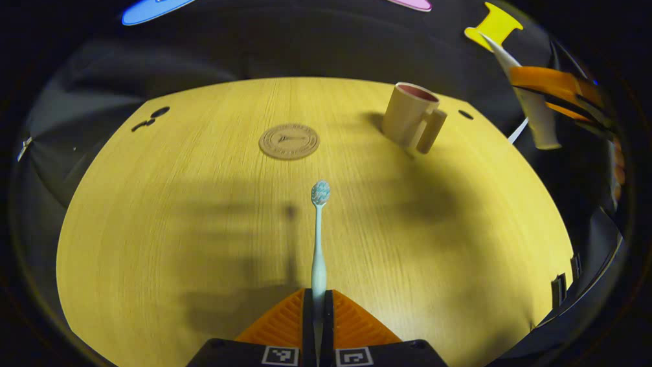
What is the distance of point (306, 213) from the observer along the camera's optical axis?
8.62 inches

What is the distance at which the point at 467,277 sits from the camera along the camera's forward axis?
177mm

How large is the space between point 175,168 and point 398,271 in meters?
0.325

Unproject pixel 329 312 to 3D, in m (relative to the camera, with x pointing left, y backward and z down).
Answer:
(-0.003, -0.098, 0.084)

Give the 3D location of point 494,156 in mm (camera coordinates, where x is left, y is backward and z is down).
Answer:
(-405, -373, -87)

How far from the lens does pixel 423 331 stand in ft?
0.442

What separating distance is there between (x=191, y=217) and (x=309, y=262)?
5.72 inches

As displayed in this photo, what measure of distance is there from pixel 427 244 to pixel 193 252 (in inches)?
10.03

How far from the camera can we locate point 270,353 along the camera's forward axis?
52 mm

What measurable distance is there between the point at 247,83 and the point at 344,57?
0.881 ft

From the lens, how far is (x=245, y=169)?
0.255 meters

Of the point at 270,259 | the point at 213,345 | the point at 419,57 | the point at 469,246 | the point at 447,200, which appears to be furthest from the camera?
the point at 419,57

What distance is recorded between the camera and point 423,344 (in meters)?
0.054

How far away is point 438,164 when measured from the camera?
1.007 feet

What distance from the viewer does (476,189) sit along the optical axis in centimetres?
27.9

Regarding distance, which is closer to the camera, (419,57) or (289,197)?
(289,197)

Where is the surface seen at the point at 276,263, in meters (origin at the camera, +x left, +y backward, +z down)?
(0.047, -0.177, 0.085)

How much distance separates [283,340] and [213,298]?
0.393 ft

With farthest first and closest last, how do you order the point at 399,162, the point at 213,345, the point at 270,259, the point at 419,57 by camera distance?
the point at 419,57 > the point at 399,162 > the point at 270,259 > the point at 213,345

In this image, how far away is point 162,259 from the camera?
0.514 feet

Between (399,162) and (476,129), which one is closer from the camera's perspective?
(399,162)

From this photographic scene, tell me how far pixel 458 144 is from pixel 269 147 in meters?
0.370

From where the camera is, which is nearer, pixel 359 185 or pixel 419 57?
pixel 359 185
